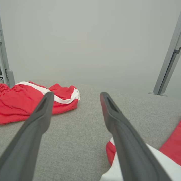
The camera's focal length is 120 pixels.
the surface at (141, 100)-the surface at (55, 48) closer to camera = surface at (141, 100)
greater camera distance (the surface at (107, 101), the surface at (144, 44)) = surface at (144, 44)
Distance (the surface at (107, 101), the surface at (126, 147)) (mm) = 36
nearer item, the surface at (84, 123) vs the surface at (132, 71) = surface at (84, 123)
